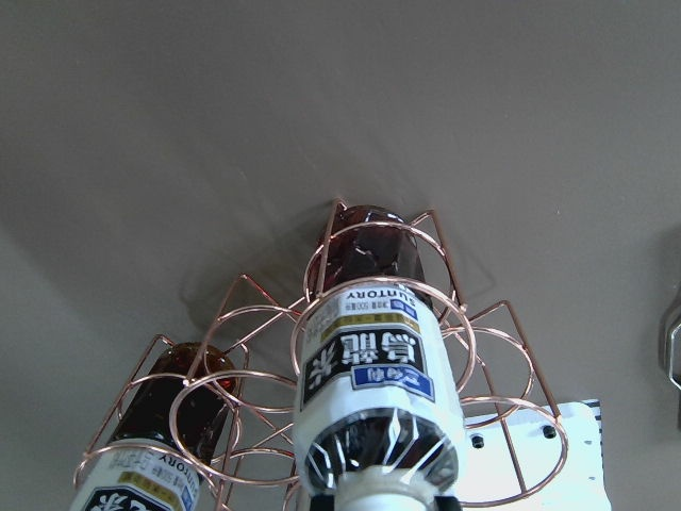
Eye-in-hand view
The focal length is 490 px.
(1) Roughly how far is the surface at 221,218 from the surface at 259,312 in the actual scene?
A. 0.08 metres
B. 0.39 metres
C. 0.83 metres
D. 0.18 metres
Solution: A. 0.08 metres
(2) Please tell me the depth of the surface at 437,377 as seen from the camera.
A. 0.17 metres
B. 0.25 metres
C. 0.08 metres
D. 0.12 metres
Solution: A. 0.17 metres
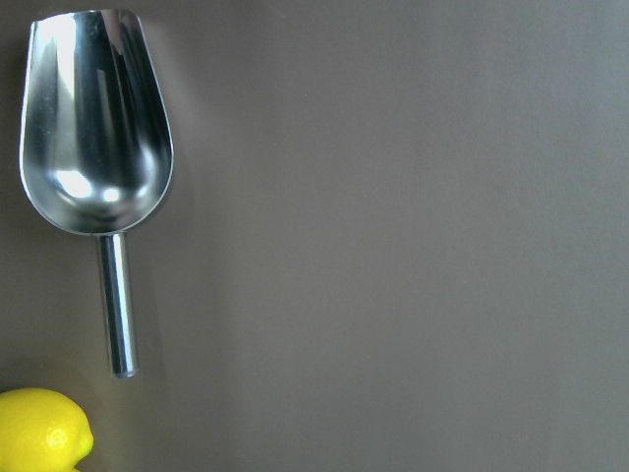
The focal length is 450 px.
(3) Roughly how far is the surface at 196,256 from the surface at 217,35 in the actual scene?
A. 0.08 metres
B. 0.30 metres
C. 0.04 metres
D. 0.16 metres
Solution: D. 0.16 metres
(4) Please tell me the depth of the surface at 356,281 as seen from the camera.
A. 0.72 metres
B. 0.35 metres
C. 0.17 metres
Solution: B. 0.35 metres
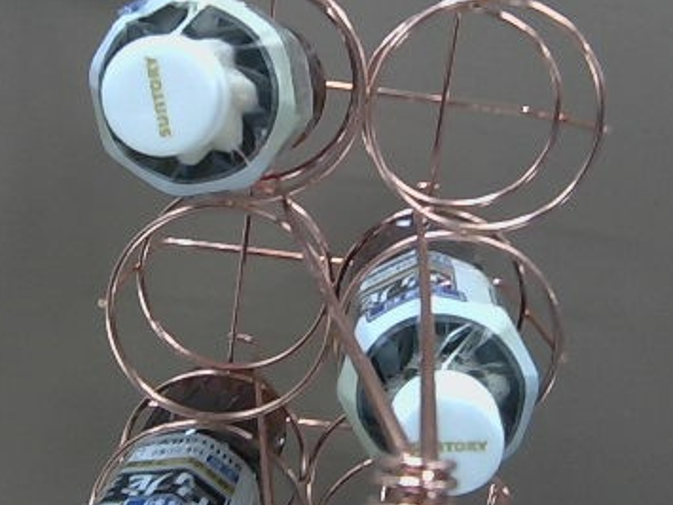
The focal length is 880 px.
(5) Roughly how far is the surface at 222,266 from the surface at 592,373 in the actual scene?
A. 0.43 metres
B. 0.81 metres
C. 0.23 metres
Solution: C. 0.23 metres
(6) Please tell me the depth of the surface at 603,378 as seen from the camera.
A. 0.54 metres
B. 0.36 metres
C. 0.82 metres
Solution: A. 0.54 metres
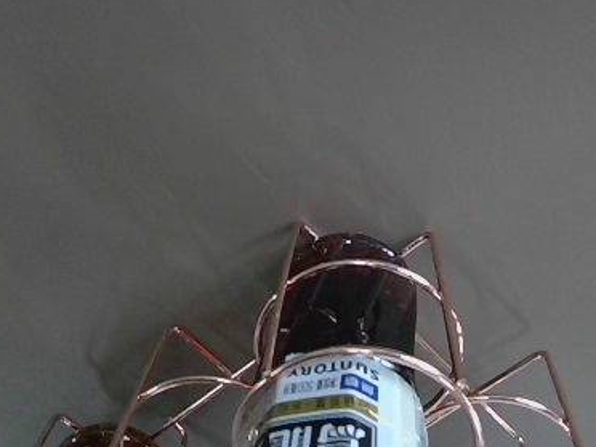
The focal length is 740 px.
(7) Roughly how far is the surface at 572,293 from the surface at 178,252 in the actual scene?
A. 0.19 metres
B. 0.35 metres
Solution: A. 0.19 metres
(8) Please tell me the depth of the surface at 178,252 as seen from the camera.
A. 0.09 metres
B. 0.73 metres
C. 0.36 metres
D. 0.18 metres
Solution: C. 0.36 metres
